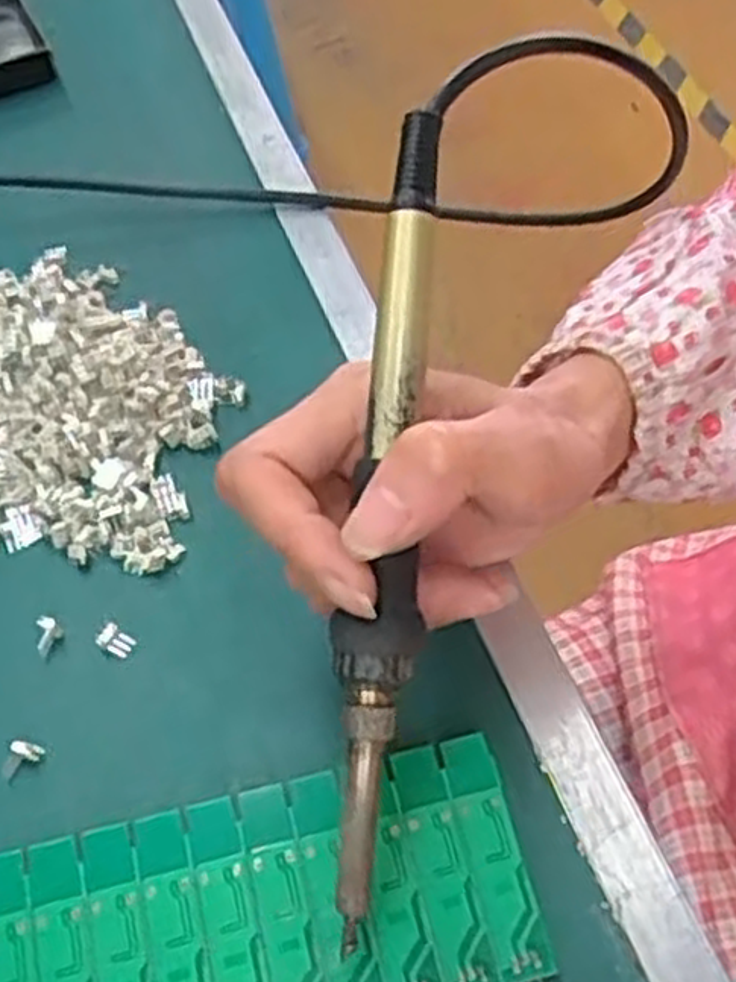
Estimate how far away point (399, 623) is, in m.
0.245
